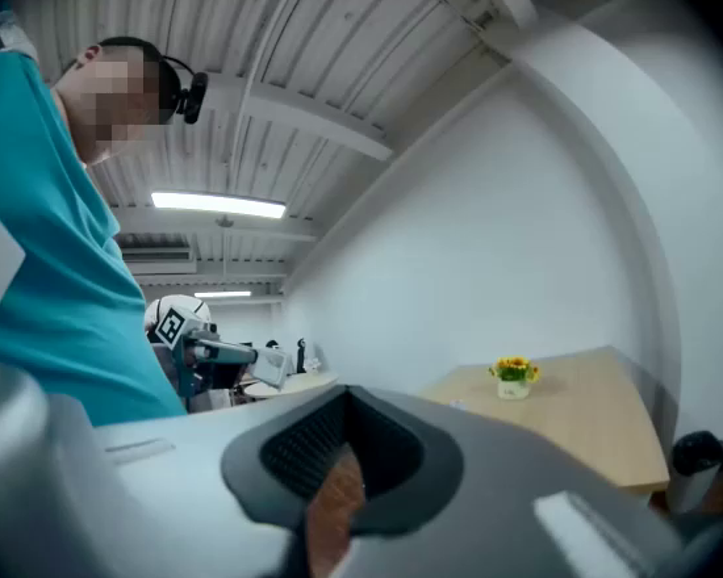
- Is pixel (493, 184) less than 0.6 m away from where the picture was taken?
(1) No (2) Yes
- (1)
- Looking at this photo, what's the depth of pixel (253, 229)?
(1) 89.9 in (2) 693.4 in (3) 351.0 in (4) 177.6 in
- (1)
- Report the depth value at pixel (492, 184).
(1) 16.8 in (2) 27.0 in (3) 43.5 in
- (3)
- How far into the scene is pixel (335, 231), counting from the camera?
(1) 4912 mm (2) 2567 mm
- (2)
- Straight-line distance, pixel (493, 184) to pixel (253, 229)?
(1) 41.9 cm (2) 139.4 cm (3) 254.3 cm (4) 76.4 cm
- (3)
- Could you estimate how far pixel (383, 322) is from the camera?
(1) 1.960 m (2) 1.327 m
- (1)
